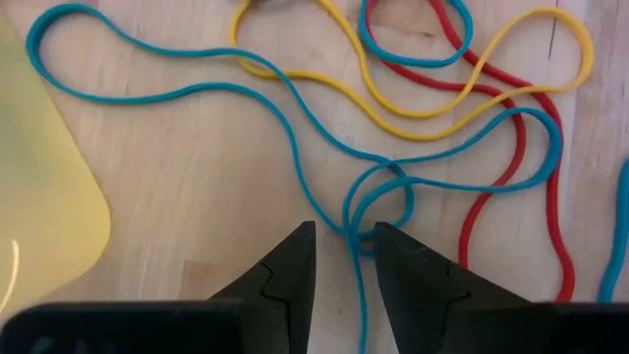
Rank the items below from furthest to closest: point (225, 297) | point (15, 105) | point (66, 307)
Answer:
1. point (15, 105)
2. point (225, 297)
3. point (66, 307)

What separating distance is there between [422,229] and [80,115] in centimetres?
12.5

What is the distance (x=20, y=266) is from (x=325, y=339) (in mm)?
104

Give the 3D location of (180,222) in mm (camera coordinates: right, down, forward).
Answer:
(-47, 15, 109)

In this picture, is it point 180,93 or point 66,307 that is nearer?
point 66,307

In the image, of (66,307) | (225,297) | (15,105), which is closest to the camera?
(66,307)

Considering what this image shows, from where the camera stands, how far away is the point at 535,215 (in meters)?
0.114

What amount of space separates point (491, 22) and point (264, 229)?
11.2 centimetres

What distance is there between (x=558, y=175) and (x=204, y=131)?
0.419 feet

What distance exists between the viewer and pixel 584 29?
0.382ft

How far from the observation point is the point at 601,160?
11.6 centimetres

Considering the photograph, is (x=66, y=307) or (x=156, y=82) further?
(x=156, y=82)

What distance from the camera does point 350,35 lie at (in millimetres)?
112

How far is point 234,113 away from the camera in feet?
0.365

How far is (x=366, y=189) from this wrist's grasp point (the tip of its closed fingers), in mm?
17

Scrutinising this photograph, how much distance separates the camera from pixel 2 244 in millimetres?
104

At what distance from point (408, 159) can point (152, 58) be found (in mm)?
96

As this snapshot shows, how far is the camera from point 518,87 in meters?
0.115

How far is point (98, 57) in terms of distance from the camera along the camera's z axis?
11.0 cm

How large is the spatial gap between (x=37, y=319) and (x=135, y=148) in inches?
3.35

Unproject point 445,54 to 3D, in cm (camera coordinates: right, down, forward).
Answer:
(4.7, -4.6, 11.5)

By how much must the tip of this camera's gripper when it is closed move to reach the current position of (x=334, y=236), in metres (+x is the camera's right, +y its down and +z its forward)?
(-0.004, 0.000, 0.001)

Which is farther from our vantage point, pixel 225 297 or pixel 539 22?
pixel 539 22

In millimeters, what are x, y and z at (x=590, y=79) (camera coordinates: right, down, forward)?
(101, -38, 117)

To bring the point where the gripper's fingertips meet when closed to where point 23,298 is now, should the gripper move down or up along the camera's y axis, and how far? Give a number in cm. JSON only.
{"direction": "down", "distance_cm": 2.0}

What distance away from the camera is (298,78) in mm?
113

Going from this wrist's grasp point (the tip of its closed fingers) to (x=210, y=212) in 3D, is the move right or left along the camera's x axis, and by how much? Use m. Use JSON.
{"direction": "left", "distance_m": 0.047}
